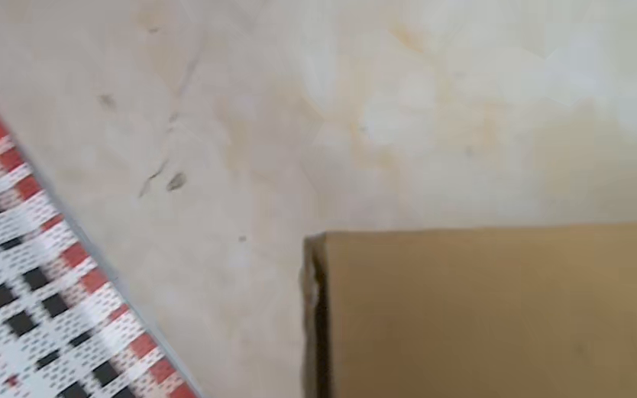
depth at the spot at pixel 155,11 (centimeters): 33.4
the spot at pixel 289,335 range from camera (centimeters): 37.5
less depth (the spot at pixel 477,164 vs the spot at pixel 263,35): spot at pixel 477,164
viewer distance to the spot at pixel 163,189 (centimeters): 39.6
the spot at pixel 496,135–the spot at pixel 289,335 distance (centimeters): 20.9
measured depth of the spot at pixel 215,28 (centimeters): 31.2
